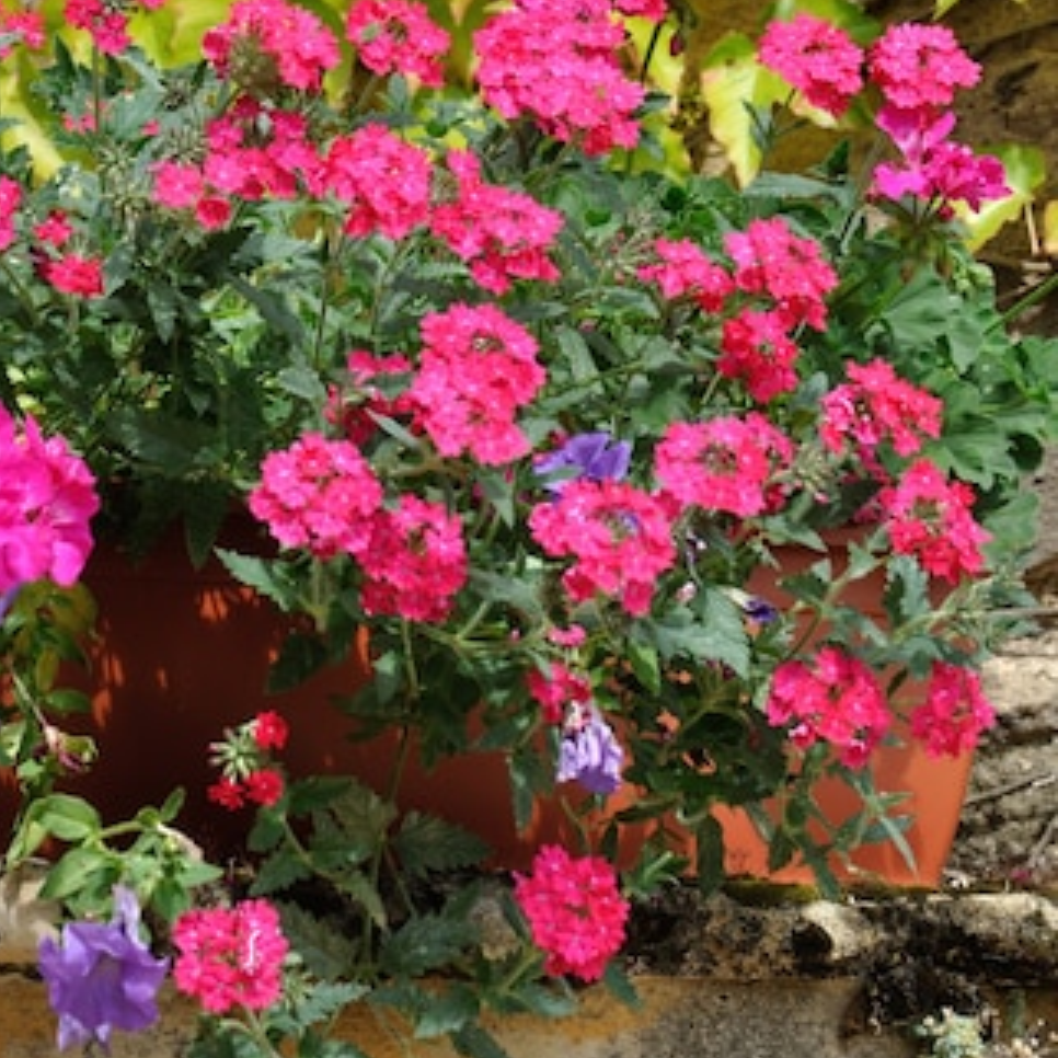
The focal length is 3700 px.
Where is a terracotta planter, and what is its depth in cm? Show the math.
Position in the image: (221, 685)
Edge pixels: (96, 635), (533, 842)
Size in pixels = √((533 − 96)² + (842 − 635)²) = 484 px
True size ≈ 19.2 cm
Depth = focal length × true size / size in pixels = 3700 × 19.2 / 484 = 146.8 cm
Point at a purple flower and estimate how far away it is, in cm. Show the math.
Position in the image: (103, 977)
Edge pixels: (70, 1046), (129, 892)
Size in pixels = √((129 − 70)² + (1046 − 892)²) = 165 px
True size ≈ 5.8 cm
Depth = focal length × true size / size in pixels = 3700 × 5.8 / 165 = 130.1 cm
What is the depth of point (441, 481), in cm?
139.1
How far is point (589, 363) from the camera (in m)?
1.418
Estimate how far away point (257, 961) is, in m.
1.293
